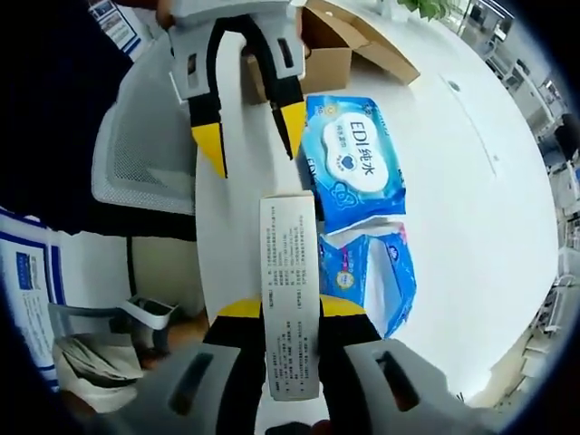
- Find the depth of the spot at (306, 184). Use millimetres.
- That's 245 mm.
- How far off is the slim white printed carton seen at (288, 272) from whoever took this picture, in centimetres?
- Around 8.9 cm.
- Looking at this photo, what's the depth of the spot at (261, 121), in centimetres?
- Around 27.6 cm.
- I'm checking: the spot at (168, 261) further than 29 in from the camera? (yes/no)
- yes
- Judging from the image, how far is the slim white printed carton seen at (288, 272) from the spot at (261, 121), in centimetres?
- Around 25.9 cm.
